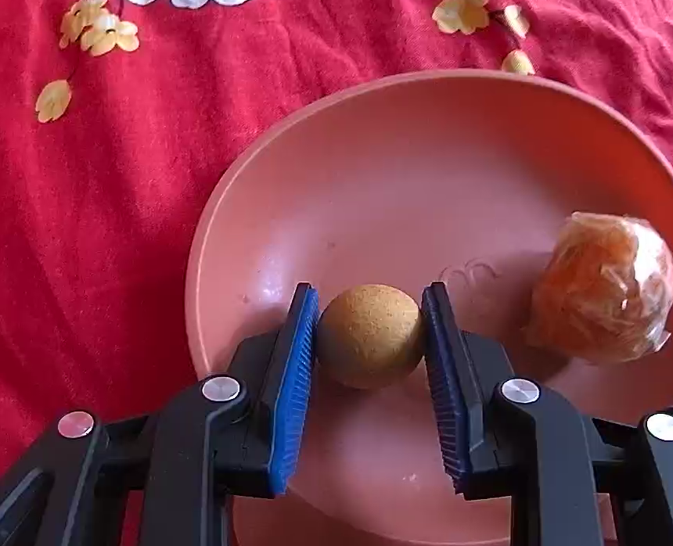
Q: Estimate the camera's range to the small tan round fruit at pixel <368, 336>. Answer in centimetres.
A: around 10.8 cm
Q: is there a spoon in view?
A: no, there isn't
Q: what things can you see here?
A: a tan ball held in a black gripper, an orange thing in clear wrapping, and a pink bowl on a red cloth.
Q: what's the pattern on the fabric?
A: flowers
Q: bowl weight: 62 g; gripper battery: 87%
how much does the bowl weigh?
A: the bowl weighs 62 g.
